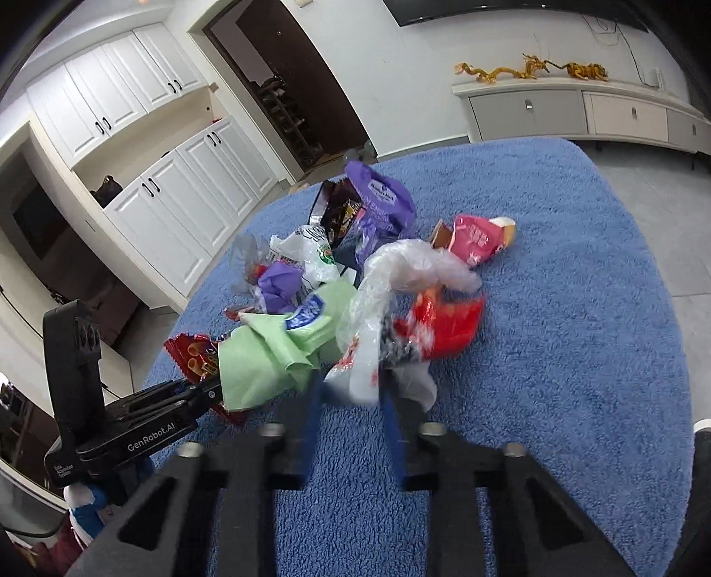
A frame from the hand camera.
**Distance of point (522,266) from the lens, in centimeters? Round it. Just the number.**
16

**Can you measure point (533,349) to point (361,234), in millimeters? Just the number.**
146

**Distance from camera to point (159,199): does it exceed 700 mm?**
Yes

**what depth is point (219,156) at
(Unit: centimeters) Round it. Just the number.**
173

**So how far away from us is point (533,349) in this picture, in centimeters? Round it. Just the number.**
12

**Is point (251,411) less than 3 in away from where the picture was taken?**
No

